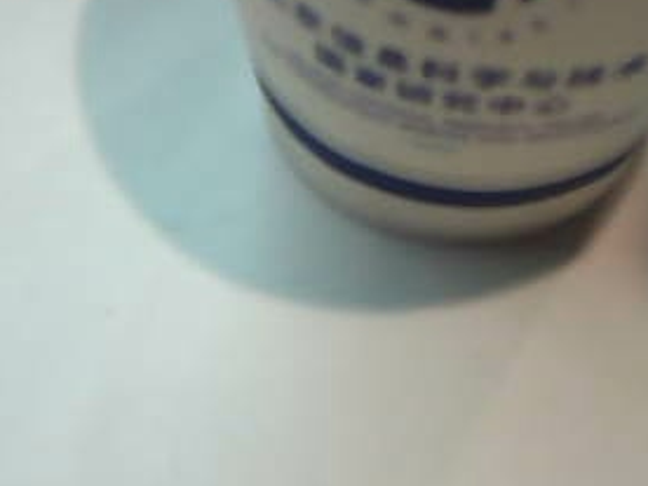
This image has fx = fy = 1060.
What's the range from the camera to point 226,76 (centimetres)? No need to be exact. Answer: approx. 14 cm
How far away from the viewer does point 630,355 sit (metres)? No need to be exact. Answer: approx. 0.12 m
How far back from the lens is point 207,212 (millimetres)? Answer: approx. 133 mm
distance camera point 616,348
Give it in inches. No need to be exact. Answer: approx. 5 in
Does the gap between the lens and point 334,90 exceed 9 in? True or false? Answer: false
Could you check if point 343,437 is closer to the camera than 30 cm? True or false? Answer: true
